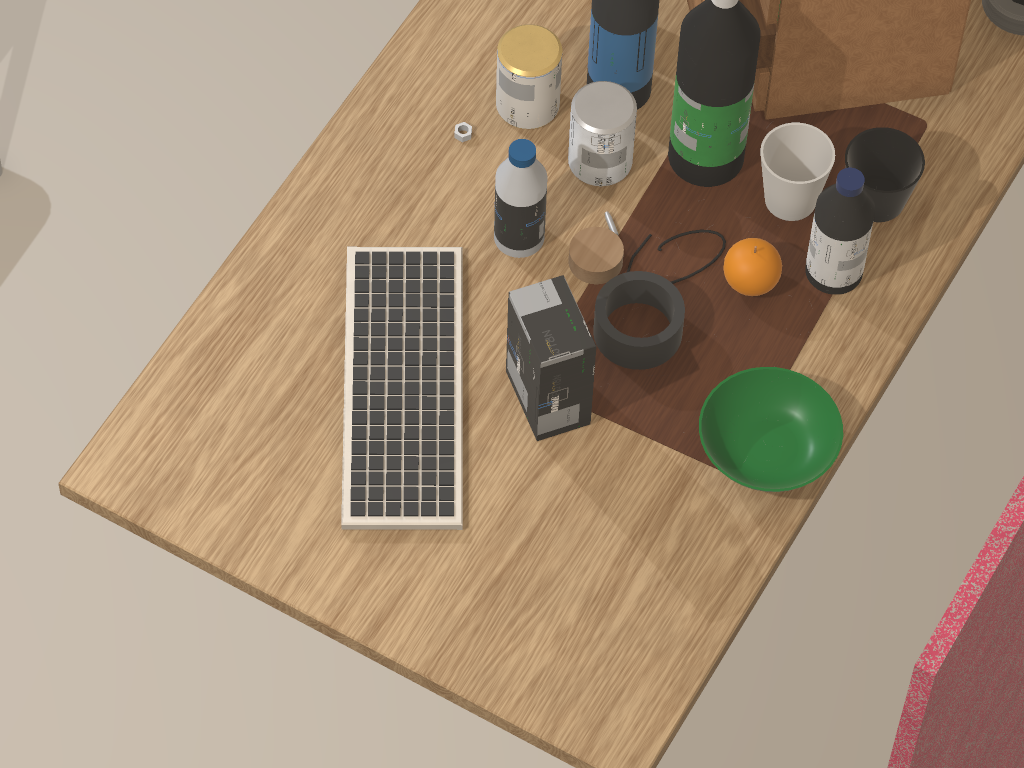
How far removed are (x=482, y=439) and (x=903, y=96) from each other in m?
0.673

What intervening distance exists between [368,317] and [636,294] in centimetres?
30.0

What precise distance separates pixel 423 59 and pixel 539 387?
54.7 cm

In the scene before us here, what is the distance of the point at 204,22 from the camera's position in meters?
5.167

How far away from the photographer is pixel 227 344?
378.4 centimetres

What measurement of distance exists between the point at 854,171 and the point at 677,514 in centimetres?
41.9

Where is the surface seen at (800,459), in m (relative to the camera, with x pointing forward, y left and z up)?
(3.715, -0.314, -0.082)

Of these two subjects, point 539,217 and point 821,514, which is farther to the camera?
point 821,514

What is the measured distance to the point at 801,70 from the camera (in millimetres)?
3886

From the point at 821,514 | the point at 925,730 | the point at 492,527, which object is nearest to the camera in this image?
the point at 925,730

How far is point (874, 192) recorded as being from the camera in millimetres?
3815

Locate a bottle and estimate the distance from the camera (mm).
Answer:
(520,201), 3756 mm

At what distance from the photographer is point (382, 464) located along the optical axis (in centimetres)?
368.9

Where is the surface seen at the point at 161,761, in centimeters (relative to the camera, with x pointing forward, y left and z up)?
(452.8, 46.5, -50.1)

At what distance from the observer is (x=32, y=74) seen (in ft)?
16.767

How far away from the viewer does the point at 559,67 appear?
3.875 meters

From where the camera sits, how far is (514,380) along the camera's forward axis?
3741 mm

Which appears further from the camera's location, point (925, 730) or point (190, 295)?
point (190, 295)
